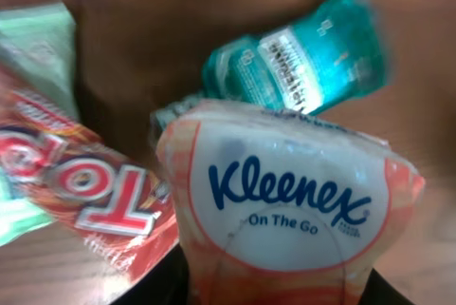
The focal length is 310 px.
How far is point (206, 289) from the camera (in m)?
0.065
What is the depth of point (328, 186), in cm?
6.1
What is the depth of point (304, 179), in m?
0.061
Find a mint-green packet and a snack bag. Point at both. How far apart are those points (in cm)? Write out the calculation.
Mint-green packet: pixel (25, 35), depth ≈ 16.2 cm
Snack bag: pixel (100, 195), depth ≈ 16.6 cm
Difference in the image plane ≈ 9.4 cm
Depth difference = 16.6 - 16.2 = 0.4 cm
Straight-line distance = sqrt(difference in the image plane^2 + depth difference^2) = sqrt(9.4^2 + 0.4^2) = 9.4 cm
